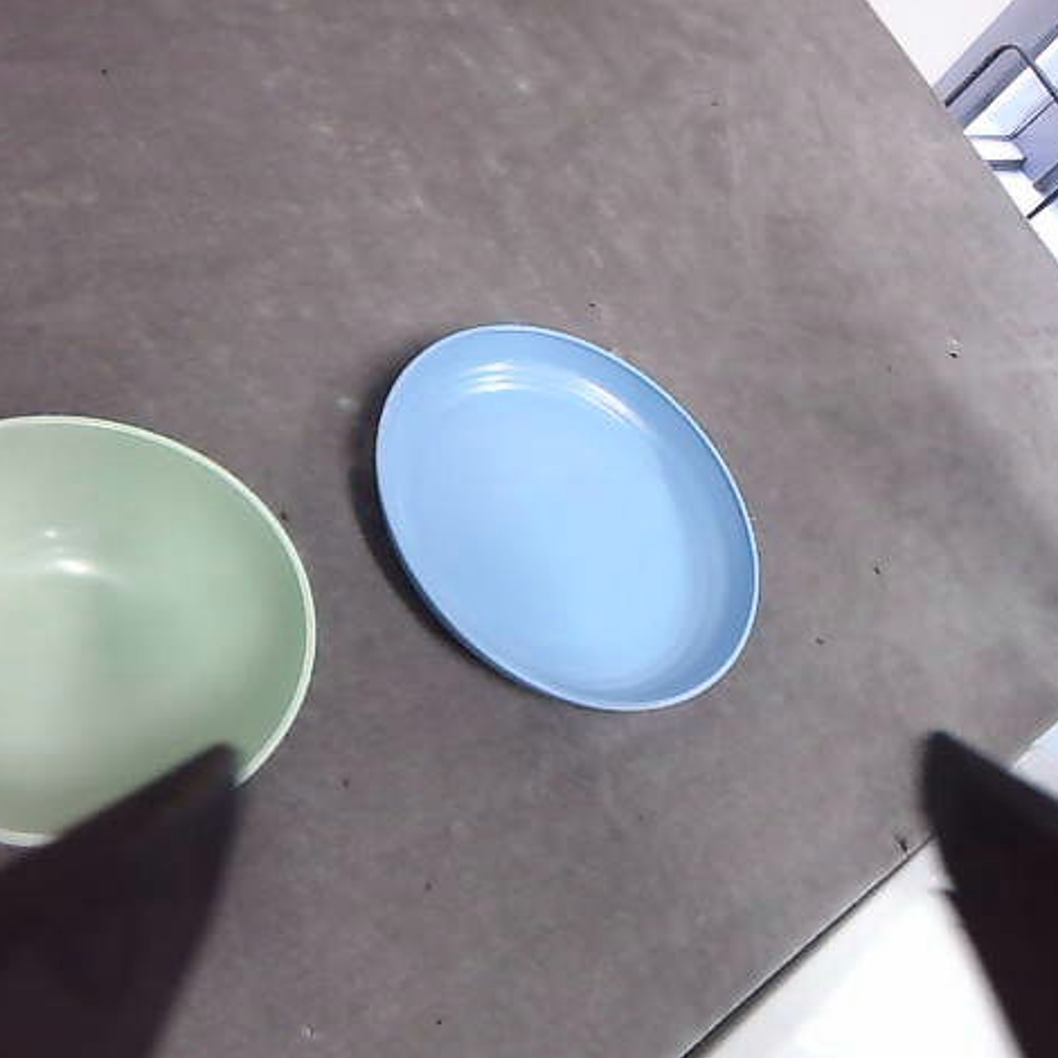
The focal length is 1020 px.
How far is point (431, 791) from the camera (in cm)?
38.6
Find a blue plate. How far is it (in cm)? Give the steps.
Position in the image: (570, 525)
Edge pixels: (410, 363), (721, 673)
Size in pixels = sqrt((721 - 410)**2 + (673 - 363)**2) = 439 px
Actual size ~ 19.7 cm
Distance = focal length * actual size / size in pixels = 1020 * 19.7 / 439 = 45.8 cm
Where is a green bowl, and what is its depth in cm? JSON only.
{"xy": [79, 604], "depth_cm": 35.6}
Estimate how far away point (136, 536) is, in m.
0.36
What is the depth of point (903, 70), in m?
1.02
